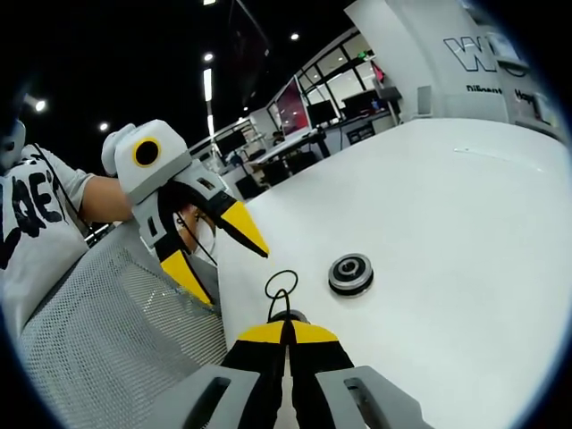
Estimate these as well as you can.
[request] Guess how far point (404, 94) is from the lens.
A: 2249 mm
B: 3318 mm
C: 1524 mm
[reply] C
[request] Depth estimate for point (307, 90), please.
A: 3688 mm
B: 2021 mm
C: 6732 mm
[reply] A
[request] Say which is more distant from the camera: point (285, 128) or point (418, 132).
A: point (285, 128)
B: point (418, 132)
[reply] A
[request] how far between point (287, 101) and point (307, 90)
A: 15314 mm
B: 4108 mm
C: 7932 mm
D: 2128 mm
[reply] B
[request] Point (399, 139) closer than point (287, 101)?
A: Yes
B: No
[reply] A
